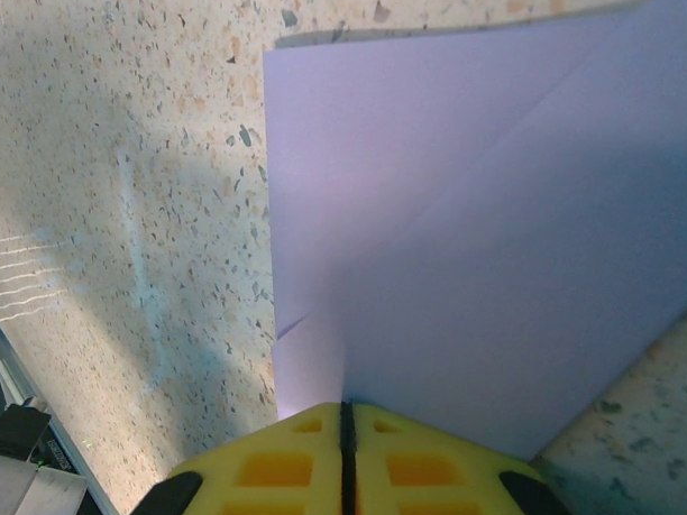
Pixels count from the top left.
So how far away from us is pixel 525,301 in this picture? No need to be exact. 0.06 meters
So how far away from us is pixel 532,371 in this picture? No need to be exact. 0.06 meters
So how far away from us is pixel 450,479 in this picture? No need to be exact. 0.07 meters
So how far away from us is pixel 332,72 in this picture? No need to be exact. 0.08 meters
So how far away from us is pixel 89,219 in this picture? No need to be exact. 0.18 meters
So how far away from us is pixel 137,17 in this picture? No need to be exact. 0.12 meters
